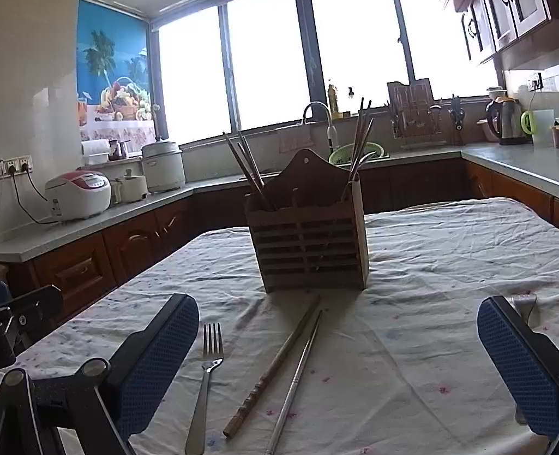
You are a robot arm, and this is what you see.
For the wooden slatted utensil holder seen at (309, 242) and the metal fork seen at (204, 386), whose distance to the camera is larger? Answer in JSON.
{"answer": "wooden slatted utensil holder"}
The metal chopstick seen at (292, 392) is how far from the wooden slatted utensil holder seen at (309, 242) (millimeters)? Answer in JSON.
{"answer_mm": 212}
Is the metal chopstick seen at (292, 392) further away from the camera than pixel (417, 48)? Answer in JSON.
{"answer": false}
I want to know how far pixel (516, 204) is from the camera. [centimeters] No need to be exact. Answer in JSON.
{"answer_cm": 59}
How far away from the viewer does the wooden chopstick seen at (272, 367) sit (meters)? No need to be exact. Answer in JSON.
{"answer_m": 0.29}
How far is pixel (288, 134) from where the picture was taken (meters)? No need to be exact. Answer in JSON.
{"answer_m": 2.17}
